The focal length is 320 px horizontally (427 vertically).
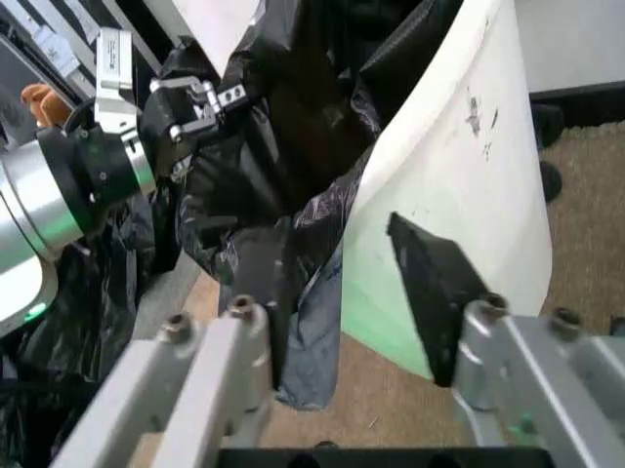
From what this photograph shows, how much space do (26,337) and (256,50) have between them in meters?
0.911

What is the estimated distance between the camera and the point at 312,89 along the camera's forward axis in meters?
0.332

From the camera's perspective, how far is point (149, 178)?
0.865ft

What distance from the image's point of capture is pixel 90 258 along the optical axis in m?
0.926

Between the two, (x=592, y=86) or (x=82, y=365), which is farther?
(x=82, y=365)

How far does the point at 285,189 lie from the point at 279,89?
0.255 feet

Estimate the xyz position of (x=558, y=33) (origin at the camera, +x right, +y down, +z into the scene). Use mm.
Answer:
(330, -201, 416)

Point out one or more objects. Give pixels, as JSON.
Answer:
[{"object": "white bin wall", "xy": [458, 175]}]

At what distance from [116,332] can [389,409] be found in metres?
0.813

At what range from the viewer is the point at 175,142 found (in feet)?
0.841

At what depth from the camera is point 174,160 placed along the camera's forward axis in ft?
0.889

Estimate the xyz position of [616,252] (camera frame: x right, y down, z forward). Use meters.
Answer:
(0.376, 0.015, 0.384)

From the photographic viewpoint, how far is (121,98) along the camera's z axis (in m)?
0.259

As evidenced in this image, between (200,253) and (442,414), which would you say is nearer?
(200,253)

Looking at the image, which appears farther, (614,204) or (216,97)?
(614,204)

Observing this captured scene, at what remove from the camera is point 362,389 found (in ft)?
1.530

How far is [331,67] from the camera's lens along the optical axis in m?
0.331

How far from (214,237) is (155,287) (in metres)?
0.835
